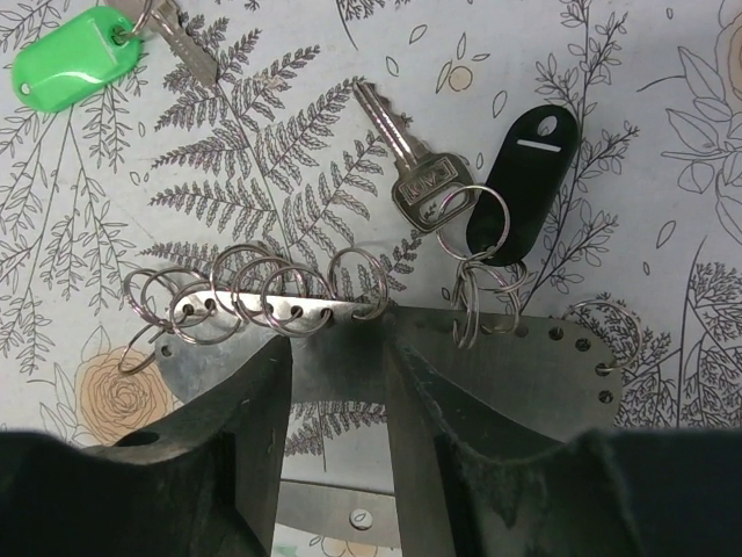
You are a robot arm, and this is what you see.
If this image were split down the middle into two tiles, which tile would hold the green-headed key near [74, 64], right or left? Answer: Left.
If someone behind the camera can't find the green-headed key near [74, 64], should I say check to the left or right of the black tag near [526, 168]? Answer: Left.
With pixel x growing to the right, is the x of the plain key near [399, 157] minus the x of the black tag near [526, 168] negative or positive? Answer: Negative.
